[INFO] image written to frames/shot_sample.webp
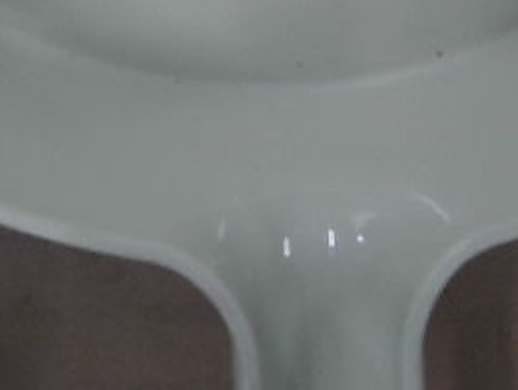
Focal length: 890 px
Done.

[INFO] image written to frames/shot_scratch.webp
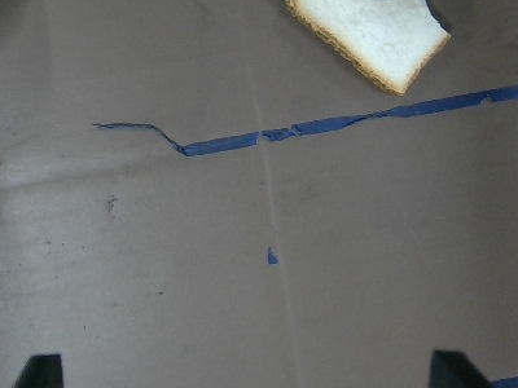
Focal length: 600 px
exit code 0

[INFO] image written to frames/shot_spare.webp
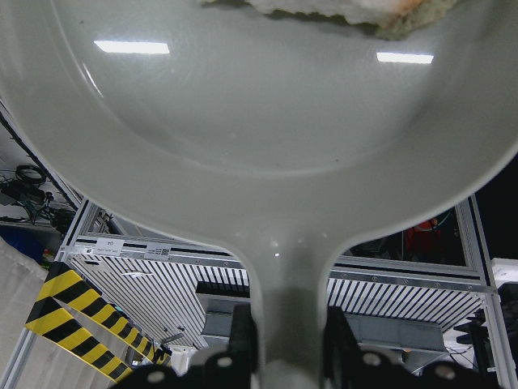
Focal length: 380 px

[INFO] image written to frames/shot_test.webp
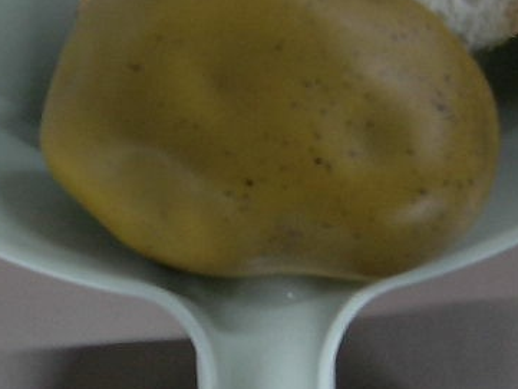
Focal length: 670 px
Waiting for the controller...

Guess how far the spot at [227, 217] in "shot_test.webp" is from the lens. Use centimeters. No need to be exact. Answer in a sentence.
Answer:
The camera sees the spot at [227, 217] in "shot_test.webp" at a depth of 11cm.
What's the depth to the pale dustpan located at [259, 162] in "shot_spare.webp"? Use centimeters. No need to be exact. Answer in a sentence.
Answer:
Looking through the camera, the pale dustpan located at [259, 162] in "shot_spare.webp" is about 19cm away.
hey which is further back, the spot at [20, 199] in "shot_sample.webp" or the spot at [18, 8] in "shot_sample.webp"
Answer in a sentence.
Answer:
When the spot at [20, 199] in "shot_sample.webp" and the spot at [18, 8] in "shot_sample.webp" are compared by camera distance, the farther is the spot at [18, 8] in "shot_sample.webp".
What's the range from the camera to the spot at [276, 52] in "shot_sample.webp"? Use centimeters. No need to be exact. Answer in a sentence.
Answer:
Seen from the camera, the spot at [276, 52] in "shot_sample.webp" lies at a depth of 19cm.
